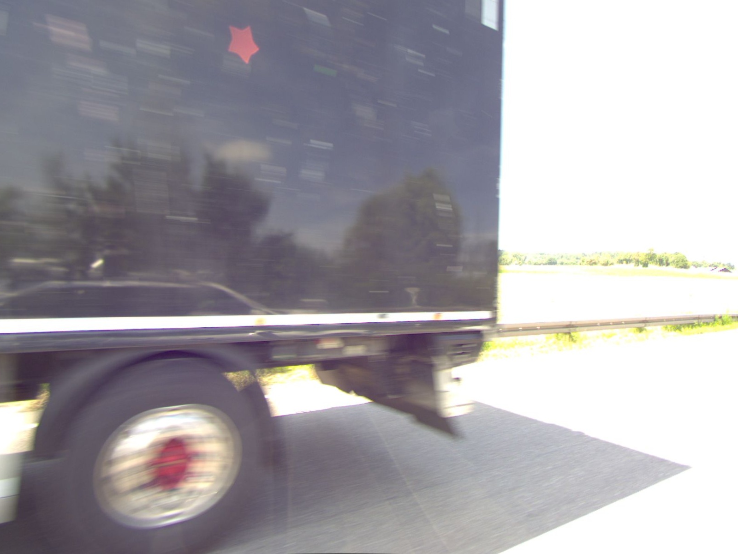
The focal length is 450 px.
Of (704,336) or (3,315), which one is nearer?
(3,315)

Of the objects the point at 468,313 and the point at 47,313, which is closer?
the point at 47,313

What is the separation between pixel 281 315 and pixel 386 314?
75 cm

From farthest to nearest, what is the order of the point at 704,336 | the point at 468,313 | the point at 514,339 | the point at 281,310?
the point at 704,336 > the point at 514,339 > the point at 468,313 > the point at 281,310

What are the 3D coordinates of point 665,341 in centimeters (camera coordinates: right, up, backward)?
(750, -159, -1192)

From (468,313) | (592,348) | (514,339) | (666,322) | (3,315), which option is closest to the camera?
(3,315)

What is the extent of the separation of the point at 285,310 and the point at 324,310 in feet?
0.87

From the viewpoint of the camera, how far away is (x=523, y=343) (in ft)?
13.7

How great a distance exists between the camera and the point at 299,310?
2651mm

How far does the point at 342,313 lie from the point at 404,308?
50cm

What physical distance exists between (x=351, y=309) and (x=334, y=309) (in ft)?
0.41

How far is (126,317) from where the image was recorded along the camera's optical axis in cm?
205

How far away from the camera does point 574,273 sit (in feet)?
13.2

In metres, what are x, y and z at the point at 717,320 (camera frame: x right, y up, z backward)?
(12.66, -1.55, -17.24)

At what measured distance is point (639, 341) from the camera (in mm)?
11785

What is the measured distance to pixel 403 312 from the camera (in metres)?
3.10

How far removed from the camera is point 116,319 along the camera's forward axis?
2.02m

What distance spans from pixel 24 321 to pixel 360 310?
175 cm

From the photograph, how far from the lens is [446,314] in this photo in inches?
132

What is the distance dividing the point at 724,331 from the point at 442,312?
1560 cm

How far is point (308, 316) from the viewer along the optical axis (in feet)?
8.83

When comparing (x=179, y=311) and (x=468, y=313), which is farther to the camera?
(x=468, y=313)

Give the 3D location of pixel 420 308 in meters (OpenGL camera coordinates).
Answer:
(0.35, -0.21, -3.18)
